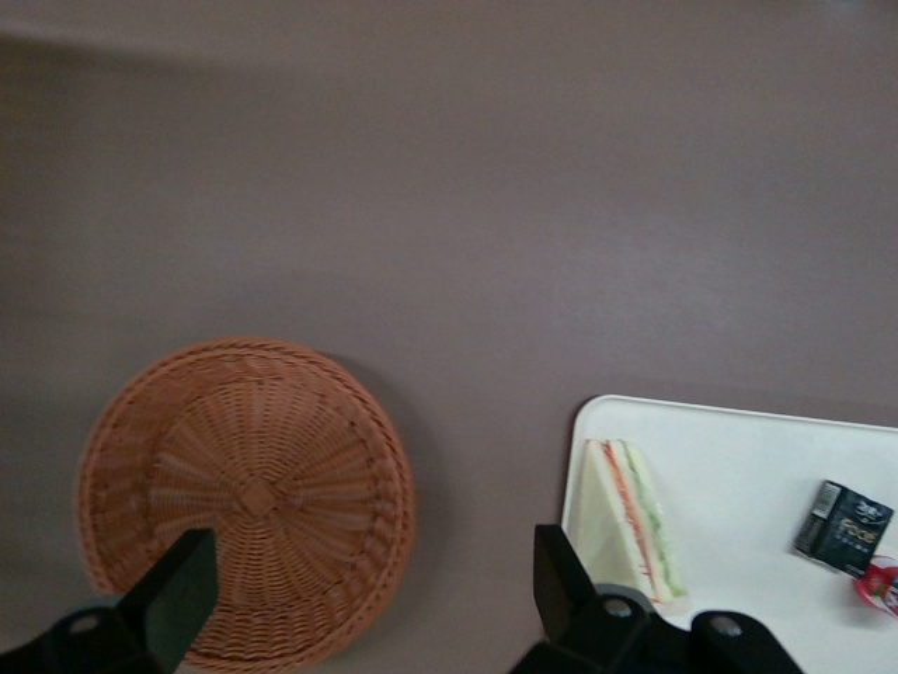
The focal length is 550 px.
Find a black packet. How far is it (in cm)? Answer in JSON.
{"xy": [842, 527], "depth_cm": 49.4}
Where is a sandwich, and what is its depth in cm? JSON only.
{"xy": [632, 520], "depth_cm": 45.8}
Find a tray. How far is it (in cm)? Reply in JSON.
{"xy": [744, 478], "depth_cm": 51.3}
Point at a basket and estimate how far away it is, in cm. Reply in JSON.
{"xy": [246, 499], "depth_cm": 50.3}
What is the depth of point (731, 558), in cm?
51.4
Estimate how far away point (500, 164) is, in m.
0.512
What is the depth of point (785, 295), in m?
0.512
